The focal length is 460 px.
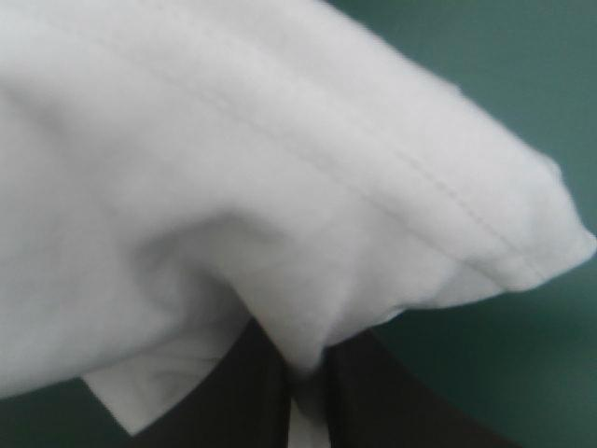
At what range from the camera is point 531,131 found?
10.1 cm

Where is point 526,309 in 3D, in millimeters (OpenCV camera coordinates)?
(53, 25, 108)

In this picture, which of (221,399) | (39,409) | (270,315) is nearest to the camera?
(221,399)

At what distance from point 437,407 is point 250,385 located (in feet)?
0.097

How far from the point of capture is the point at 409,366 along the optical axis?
0.376 ft

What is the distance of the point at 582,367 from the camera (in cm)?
10.7

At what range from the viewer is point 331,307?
0.093 m

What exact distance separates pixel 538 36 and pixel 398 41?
0.094 ft

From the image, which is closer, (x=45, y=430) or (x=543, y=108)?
(x=543, y=108)

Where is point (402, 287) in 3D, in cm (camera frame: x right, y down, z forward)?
(2.2, 1.8, 9.6)

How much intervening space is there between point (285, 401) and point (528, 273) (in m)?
0.058

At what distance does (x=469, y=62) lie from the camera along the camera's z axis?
0.101m

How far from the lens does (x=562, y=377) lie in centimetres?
10.8

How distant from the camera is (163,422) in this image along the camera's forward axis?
0.066 m

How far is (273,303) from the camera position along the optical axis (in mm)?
94

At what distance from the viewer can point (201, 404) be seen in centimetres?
7.1

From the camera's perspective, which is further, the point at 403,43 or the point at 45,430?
the point at 45,430

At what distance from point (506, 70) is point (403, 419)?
0.245ft

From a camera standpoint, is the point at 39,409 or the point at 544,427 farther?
the point at 39,409

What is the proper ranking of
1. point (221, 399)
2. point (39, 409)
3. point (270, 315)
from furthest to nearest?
point (39, 409), point (270, 315), point (221, 399)

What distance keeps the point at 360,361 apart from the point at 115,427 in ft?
0.289

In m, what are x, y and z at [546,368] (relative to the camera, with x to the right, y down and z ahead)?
(0.058, 0.039, 0.109)
